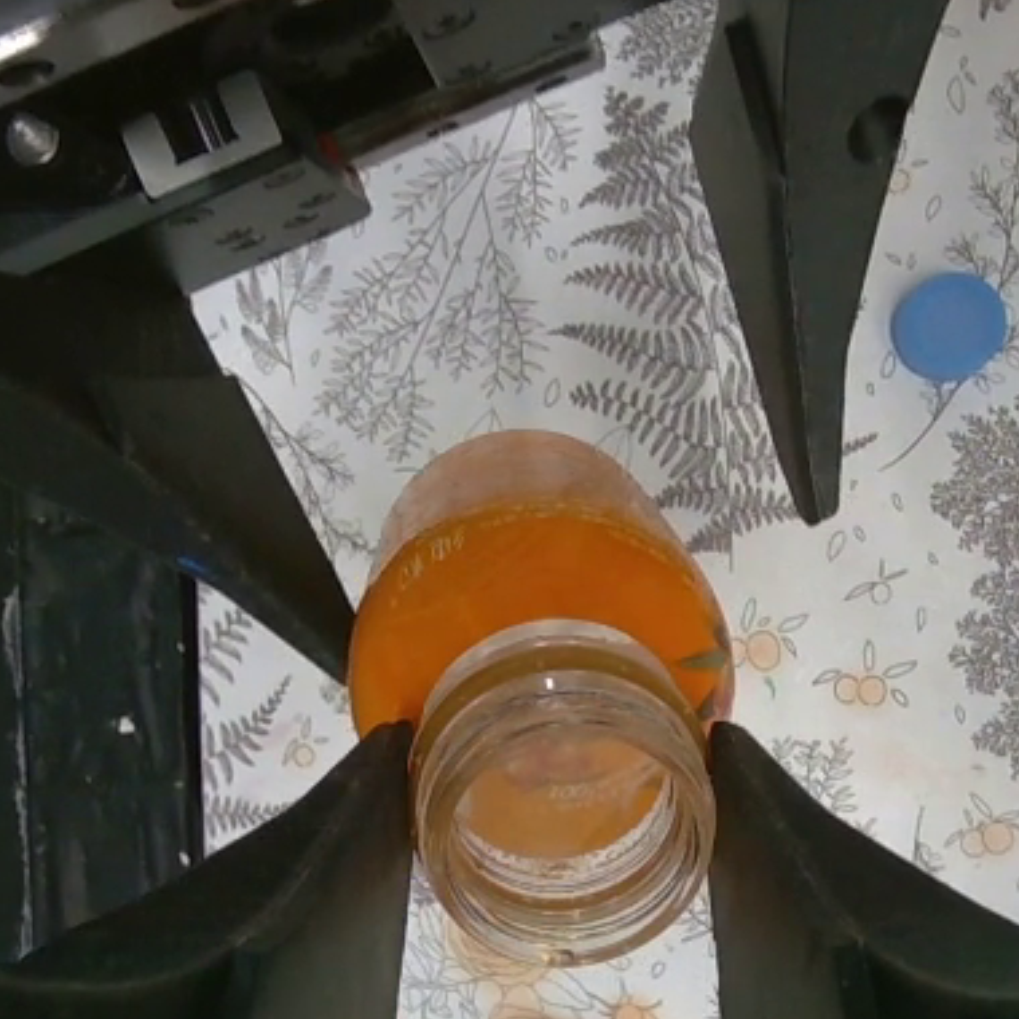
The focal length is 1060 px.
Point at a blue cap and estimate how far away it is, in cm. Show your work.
Location: (950, 323)
Endpoints: (903, 365), (992, 287)
Span in pixels = √((992 − 903)² + (365 − 287)²) = 118 px
Actual span ≈ 3.5 cm
Distance = focal length × actual span ÷ span in pixels = 1060 × 3.5 ÷ 118 = 31.4 cm
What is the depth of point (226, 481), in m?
0.173
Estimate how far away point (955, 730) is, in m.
0.335
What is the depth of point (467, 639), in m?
0.152
